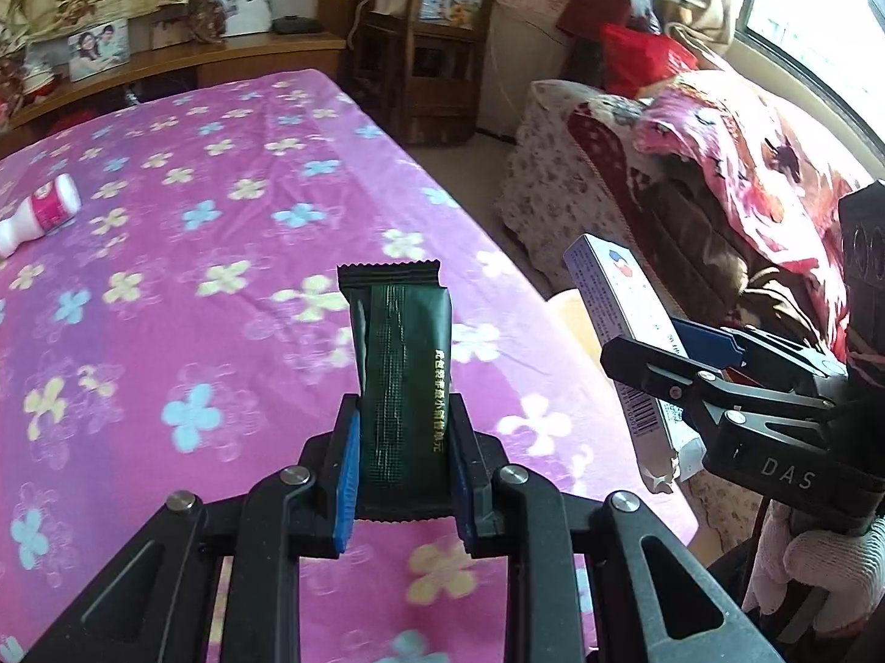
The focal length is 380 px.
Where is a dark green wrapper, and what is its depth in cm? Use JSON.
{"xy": [398, 371], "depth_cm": 11.2}
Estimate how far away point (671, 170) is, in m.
0.503
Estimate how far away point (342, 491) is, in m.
0.077
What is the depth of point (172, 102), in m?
0.491
